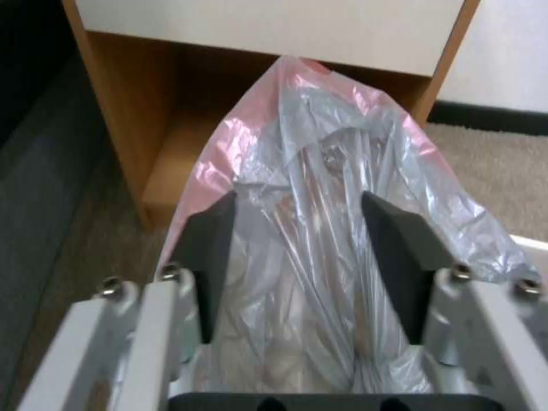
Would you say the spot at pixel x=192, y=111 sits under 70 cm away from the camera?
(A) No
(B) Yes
B
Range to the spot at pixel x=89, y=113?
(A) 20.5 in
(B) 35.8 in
A
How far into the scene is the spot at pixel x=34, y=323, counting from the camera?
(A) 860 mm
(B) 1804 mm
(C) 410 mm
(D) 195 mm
C
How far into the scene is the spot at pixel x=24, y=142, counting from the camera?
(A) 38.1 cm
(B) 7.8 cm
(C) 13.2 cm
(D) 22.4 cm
A
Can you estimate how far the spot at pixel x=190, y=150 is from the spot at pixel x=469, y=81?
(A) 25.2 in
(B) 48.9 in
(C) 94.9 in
A
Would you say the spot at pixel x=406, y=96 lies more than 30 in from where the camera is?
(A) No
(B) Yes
A
